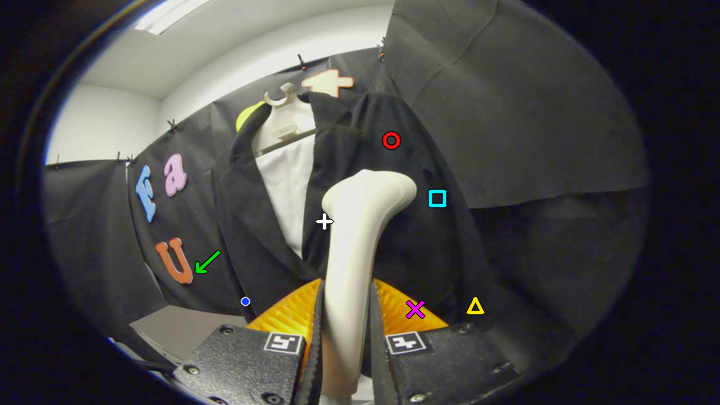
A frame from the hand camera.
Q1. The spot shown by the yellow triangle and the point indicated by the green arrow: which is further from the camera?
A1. point indicated by the green arrow

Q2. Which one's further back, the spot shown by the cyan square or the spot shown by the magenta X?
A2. spot shown by the cyan square

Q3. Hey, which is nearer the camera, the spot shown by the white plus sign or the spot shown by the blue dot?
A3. spot shown by the white plus sign

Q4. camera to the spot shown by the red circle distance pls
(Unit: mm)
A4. 261

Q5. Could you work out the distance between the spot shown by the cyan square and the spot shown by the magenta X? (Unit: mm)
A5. 192

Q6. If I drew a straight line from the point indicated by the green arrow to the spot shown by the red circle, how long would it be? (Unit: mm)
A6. 1126

